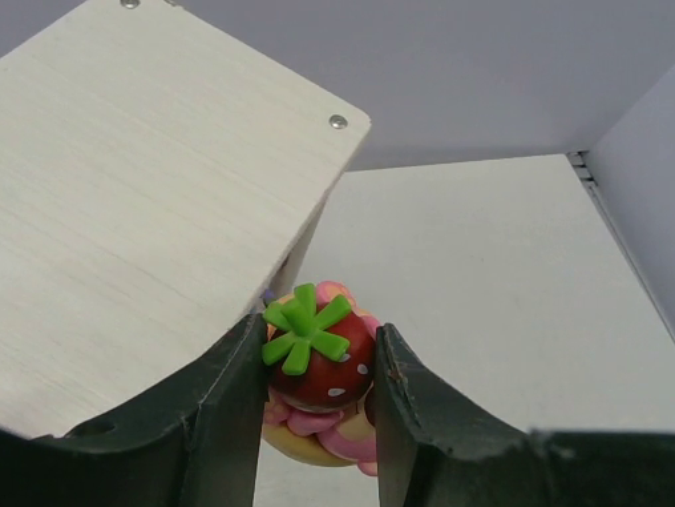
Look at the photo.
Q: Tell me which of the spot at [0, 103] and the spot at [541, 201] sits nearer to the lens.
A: spot at [0, 103]
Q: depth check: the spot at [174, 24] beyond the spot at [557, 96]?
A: no
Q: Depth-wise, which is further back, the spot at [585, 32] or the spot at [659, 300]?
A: spot at [659, 300]
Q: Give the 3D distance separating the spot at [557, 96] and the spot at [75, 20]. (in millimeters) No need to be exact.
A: 685
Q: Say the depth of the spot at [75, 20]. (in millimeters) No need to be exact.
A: 329
